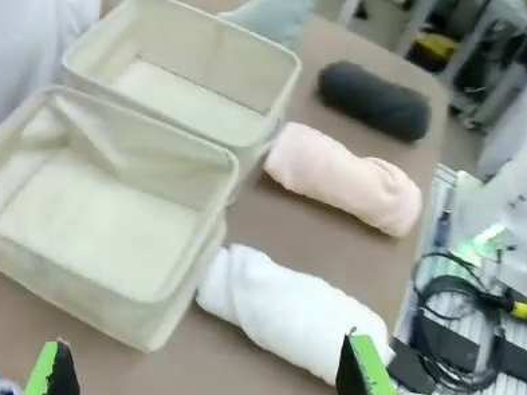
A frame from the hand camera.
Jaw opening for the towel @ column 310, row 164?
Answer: 3 inches
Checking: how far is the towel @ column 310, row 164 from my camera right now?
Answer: 26 inches
